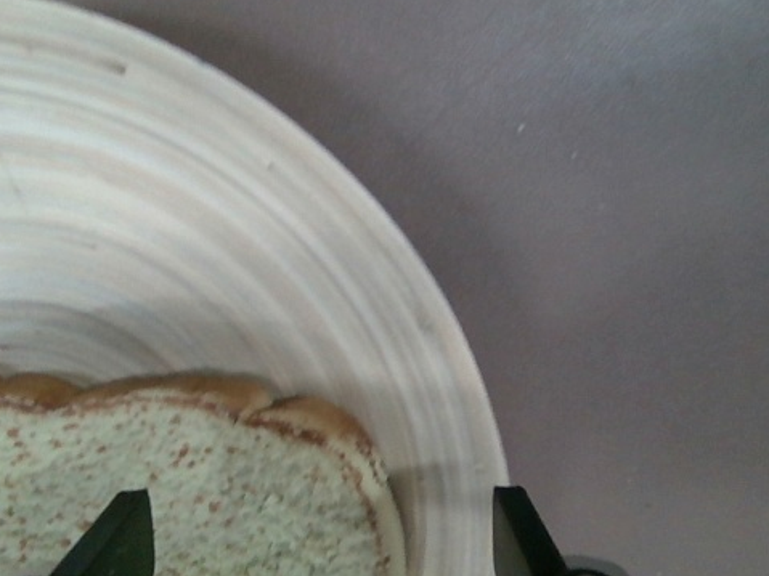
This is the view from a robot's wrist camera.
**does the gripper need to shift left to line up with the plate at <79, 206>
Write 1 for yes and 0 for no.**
1

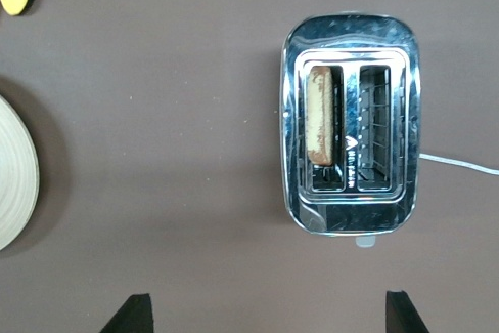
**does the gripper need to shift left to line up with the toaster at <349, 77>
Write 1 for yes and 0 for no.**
0

